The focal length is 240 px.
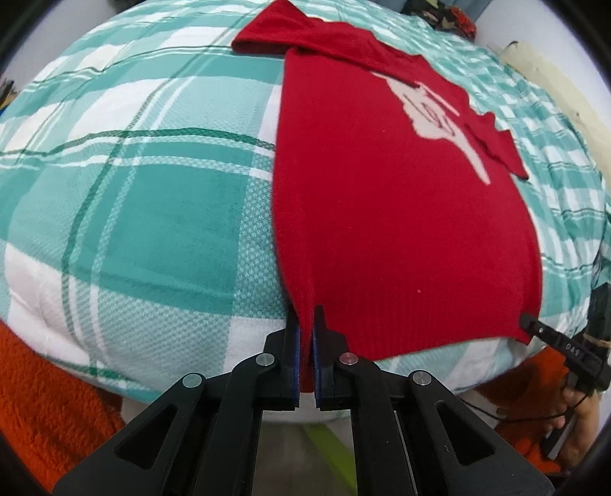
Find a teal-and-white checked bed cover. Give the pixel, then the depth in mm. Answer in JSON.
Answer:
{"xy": [152, 213], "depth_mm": 96}

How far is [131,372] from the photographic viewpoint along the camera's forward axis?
91 mm

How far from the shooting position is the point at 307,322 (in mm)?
98

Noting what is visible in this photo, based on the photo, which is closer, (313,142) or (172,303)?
(172,303)

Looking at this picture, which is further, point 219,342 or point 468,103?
point 468,103

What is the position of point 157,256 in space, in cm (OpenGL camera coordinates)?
(-6.5, -0.2, -9.2)

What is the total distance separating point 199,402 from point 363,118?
0.638 ft

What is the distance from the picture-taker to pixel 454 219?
5.69 inches

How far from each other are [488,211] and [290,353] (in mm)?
212

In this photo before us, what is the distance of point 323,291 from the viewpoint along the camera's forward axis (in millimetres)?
107

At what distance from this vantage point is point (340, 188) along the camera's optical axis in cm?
12.4

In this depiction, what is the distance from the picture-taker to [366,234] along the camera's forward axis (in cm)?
11.9

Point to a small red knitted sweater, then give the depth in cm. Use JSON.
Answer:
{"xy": [386, 213], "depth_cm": 12.7}

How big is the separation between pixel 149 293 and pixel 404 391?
0.352 ft

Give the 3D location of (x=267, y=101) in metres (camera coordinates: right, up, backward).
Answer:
(-0.024, 0.106, -0.140)

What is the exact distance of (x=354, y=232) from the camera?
0.118 m

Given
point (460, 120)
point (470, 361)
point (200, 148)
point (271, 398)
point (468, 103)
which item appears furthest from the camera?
point (468, 103)

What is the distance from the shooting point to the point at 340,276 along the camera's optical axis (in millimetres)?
110

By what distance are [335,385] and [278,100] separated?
172mm
